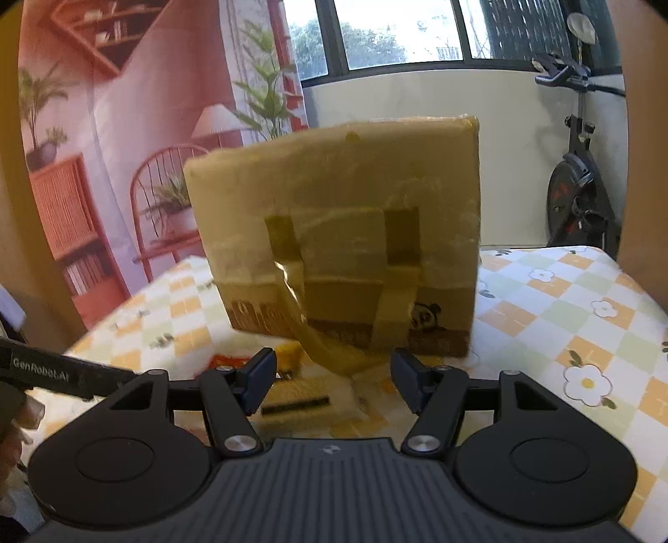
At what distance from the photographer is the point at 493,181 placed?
1.475 meters

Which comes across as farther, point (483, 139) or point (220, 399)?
point (483, 139)

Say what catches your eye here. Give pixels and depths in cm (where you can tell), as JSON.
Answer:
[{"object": "checked bench", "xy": [563, 301], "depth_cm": 32.6}, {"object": "window", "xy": [397, 33]}, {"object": "taped cardboard box", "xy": [346, 233], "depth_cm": 26.6}, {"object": "exercise bike", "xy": [580, 200]}, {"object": "checked tablecloth", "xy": [585, 292], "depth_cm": 32.7}]

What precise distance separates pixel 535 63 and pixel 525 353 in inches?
69.33

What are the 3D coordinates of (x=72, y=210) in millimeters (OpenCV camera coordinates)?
(-859, -218, 754)

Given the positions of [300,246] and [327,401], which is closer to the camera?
[327,401]

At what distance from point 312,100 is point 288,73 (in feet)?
0.962

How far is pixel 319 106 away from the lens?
1.541 meters

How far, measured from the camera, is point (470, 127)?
0.634 feet

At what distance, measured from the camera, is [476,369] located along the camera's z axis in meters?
0.272

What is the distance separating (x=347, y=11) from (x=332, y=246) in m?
1.868

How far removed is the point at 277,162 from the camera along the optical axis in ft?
0.839

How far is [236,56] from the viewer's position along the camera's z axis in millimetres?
1049

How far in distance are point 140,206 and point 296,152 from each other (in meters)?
0.964

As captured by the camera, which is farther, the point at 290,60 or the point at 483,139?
the point at 483,139

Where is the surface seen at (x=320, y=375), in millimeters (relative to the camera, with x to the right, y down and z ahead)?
(-10, 93, 283)

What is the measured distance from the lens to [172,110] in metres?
0.937

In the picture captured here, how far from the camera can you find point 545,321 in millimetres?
304
